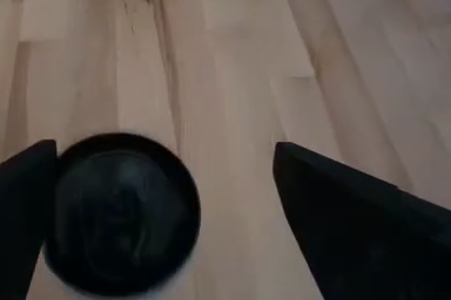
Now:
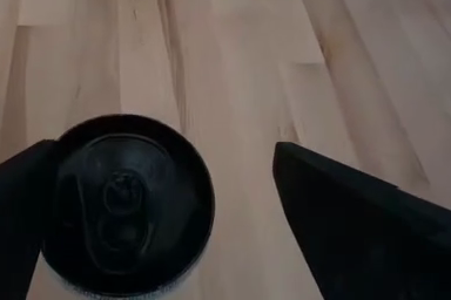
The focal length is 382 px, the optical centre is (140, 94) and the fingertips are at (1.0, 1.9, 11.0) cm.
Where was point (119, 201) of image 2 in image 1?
[114, 211]
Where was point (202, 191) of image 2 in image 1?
[190, 204]
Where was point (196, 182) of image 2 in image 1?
[185, 195]
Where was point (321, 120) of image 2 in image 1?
[311, 131]
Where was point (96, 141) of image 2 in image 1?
[94, 157]
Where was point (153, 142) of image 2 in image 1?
[146, 158]
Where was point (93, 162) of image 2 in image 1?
[91, 176]
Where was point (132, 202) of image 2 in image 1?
[126, 212]
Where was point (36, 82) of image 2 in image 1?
[37, 96]
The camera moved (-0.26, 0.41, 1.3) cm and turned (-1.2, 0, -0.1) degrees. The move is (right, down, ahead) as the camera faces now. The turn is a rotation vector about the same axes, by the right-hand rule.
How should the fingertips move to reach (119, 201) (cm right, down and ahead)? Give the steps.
Match in image 1: (114, 211)
Lens distortion: small
Without the rotation = (114, 211) rotated by (1.2, 0, 0.1) degrees = (114, 202)
Parallax in x = 114 - 119 = -5 px, too small to triangulate
Depth ≈ 11.1 cm
Right of the camera = (x - centre x) · depth / focal length = (119 - 140) · 11.1 / 382 = -0.6 cm
Down from the camera = (y - centre y) · depth / focal length = (201 - 94) · 11.1 / 382 = 3.1 cm
From the fingertips = (right, down, depth) - fingertips = (-0.6, 3.1, 11.1) - (1.0, 1.9, 11.0) = (-1.6, 1.2, 0.1) cm
Would closing now pinch that exact spot? maybe
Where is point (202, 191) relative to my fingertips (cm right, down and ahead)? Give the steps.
Match in image 1: (190, 204)
Lens distortion: small, but there's too little parallax to triangulate reliably
Depth ≈ 11.6 cm
Right of the camera = (x - centre x) · depth / focal length = (202 - 140) · 11.6 / 382 = 1.9 cm
Down from the camera = (y - centre y) · depth / focal length = (191 - 94) · 11.6 / 382 = 2.9 cm
From the fingertips = (right, down, depth) - fingertips = (1.9, 2.9, 11.6) - (1.0, 1.9, 11.0) = (0.9, 1.0, 0.6) cm
Would closing now pinch that exact spot? maybe
